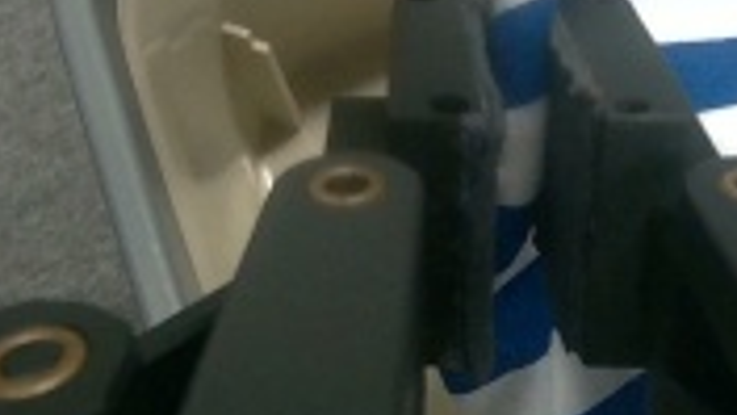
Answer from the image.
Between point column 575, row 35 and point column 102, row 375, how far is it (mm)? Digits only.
61
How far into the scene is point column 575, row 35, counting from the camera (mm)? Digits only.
98
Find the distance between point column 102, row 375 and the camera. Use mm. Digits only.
66
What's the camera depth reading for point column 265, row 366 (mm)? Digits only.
62
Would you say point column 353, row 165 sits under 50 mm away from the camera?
no
